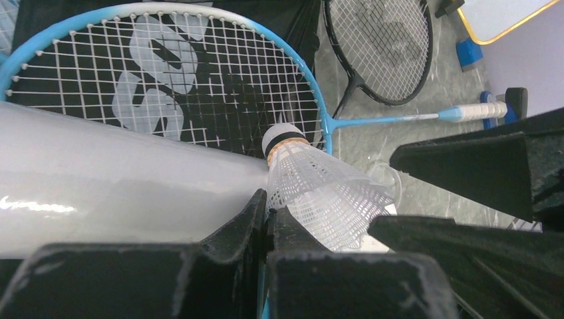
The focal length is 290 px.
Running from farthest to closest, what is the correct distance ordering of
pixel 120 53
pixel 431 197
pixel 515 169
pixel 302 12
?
pixel 431 197, pixel 302 12, pixel 120 53, pixel 515 169

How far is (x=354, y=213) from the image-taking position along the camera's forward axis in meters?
0.137

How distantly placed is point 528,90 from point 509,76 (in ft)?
0.138

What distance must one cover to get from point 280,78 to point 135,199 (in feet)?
0.574

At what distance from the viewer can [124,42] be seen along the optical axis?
0.196m

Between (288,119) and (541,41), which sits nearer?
(288,119)

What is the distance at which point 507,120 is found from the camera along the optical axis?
50.0 cm

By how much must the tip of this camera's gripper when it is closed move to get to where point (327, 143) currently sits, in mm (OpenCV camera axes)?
(51, -35, 130)

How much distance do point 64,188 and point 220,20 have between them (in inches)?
7.12

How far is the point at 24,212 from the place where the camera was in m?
0.101

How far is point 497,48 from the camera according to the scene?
22.49 inches

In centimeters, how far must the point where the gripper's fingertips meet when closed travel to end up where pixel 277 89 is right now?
13.3

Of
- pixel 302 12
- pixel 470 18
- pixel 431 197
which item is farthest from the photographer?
pixel 470 18

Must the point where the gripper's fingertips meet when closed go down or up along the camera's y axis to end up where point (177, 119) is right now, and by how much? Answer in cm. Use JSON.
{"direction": "up", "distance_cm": 4.8}

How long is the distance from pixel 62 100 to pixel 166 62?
0.071m

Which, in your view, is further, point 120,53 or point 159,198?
point 120,53

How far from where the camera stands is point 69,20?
0.171 m

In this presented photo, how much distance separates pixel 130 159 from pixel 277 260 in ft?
0.371

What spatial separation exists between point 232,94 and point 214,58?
32mm

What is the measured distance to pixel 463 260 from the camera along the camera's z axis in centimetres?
9.9

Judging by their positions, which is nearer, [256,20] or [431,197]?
[256,20]

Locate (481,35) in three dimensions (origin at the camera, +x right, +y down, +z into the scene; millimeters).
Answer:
(332, -208, 469)

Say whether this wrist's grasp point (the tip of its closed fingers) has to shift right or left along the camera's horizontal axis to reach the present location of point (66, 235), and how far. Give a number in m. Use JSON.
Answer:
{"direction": "left", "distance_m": 0.075}

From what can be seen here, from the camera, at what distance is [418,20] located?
428 millimetres

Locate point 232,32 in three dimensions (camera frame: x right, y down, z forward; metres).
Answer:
(-0.041, -0.108, 0.239)

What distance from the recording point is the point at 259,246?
3.36 inches

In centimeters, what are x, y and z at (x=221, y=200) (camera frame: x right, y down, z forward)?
(-3.0, 2.0, 14.4)
